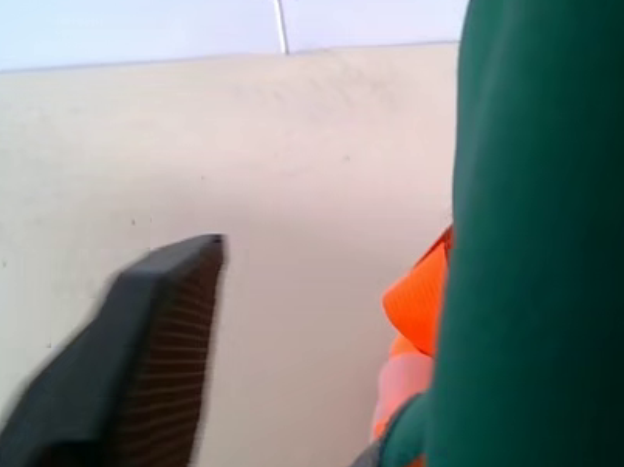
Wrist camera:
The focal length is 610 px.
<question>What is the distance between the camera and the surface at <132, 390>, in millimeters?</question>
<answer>65 millimeters</answer>
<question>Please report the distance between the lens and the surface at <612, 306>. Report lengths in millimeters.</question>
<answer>54 millimeters</answer>
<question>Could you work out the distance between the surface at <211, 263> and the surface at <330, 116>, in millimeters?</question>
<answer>302 millimeters</answer>
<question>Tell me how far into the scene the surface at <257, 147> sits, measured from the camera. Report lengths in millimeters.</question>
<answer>362 millimeters</answer>
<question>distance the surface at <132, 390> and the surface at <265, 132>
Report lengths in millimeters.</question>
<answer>321 millimeters</answer>
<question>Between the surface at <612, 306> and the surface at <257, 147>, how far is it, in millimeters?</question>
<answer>318 millimeters</answer>
